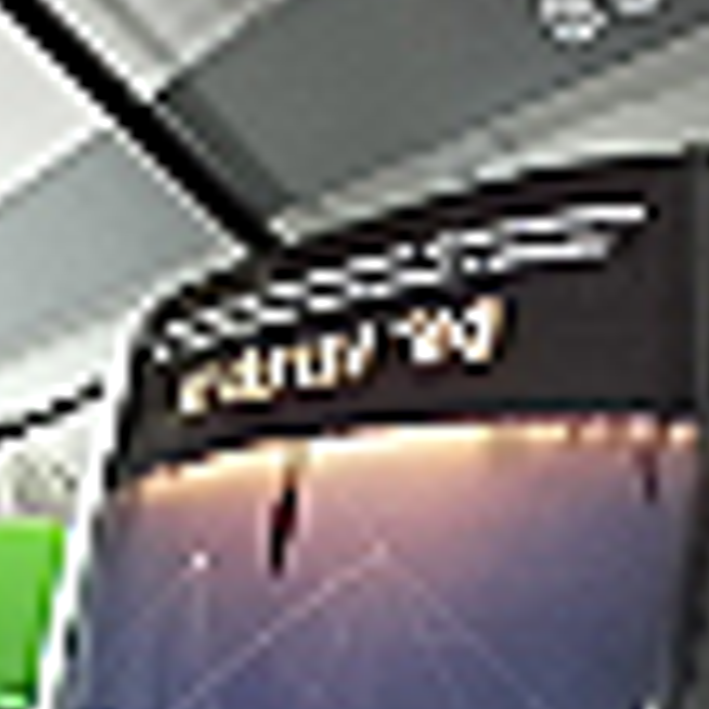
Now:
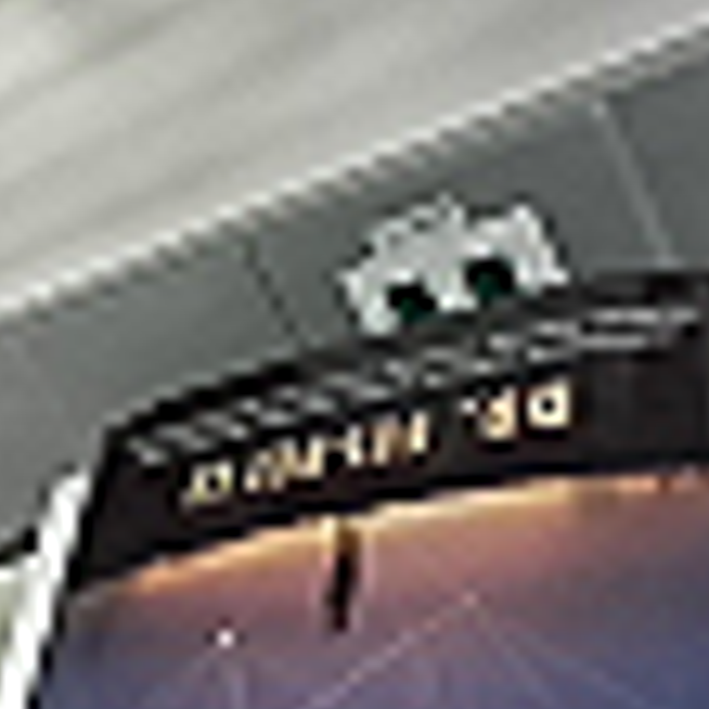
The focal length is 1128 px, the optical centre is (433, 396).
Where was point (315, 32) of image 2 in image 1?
out of view
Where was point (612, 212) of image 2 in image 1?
out of view
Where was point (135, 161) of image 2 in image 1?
out of view
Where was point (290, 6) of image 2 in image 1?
out of view
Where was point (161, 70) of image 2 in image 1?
out of view
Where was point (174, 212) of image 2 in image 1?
out of view
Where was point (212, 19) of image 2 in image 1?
out of view
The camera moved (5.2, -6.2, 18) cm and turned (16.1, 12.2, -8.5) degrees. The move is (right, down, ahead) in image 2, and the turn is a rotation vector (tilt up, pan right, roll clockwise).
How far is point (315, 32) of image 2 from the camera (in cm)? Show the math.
Same point in image 1: out of view, so can't triangulate
Depth ≈ 35.7 cm
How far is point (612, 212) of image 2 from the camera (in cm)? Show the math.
Same point in image 1: out of view, so can't triangulate
Depth ≈ 29.3 cm
